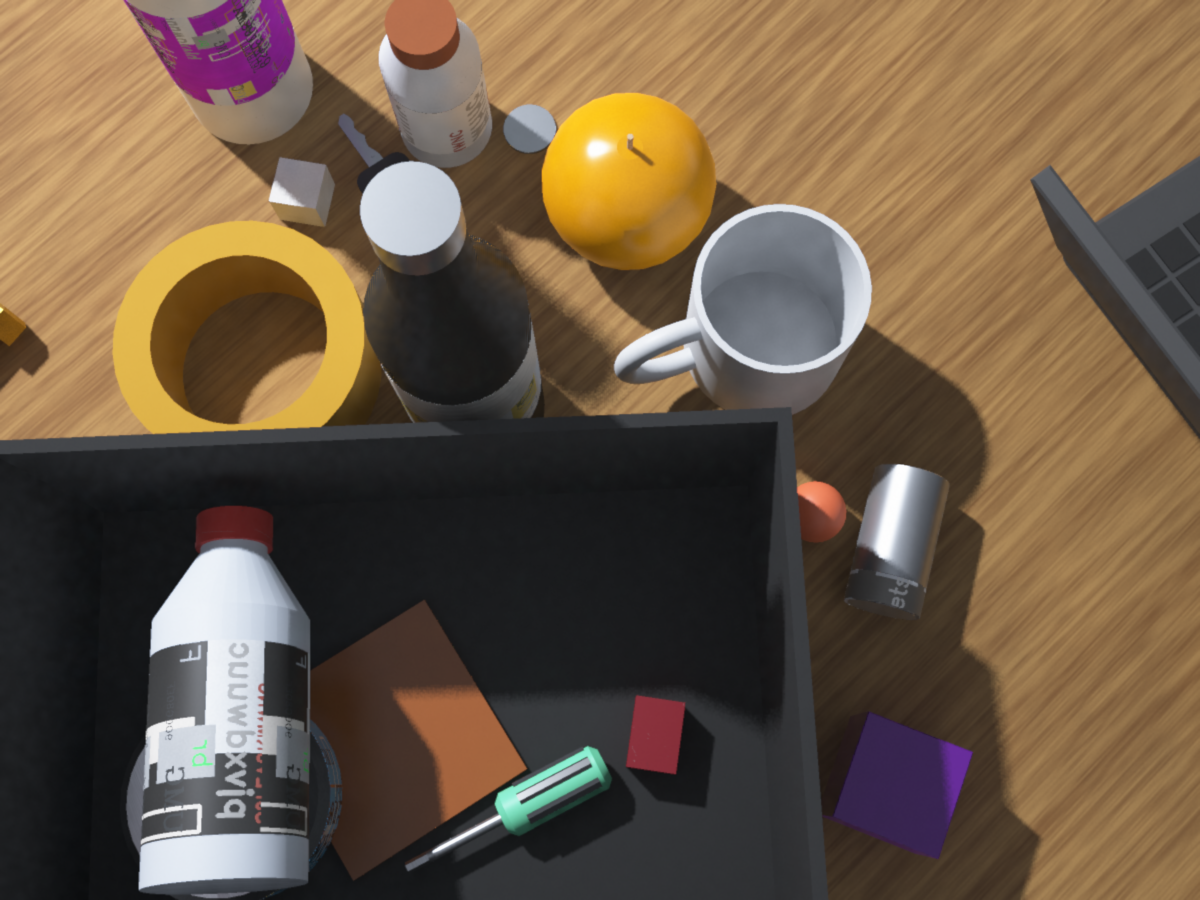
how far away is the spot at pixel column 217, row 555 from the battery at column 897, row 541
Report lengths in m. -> About 0.279 meters, straight-line.
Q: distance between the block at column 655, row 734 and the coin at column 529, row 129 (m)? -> It comes to 0.291 meters.
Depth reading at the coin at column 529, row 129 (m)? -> The depth is 0.675 meters.
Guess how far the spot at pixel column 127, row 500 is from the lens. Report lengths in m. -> Depth: 0.609 meters.
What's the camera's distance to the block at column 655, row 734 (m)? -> It's 0.591 meters away.
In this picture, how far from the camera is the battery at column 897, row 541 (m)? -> Its depth is about 0.597 meters.
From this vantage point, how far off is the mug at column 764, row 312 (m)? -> Approximately 0.651 meters.
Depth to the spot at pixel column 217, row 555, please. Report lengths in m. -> I'd estimate 0.549 meters.
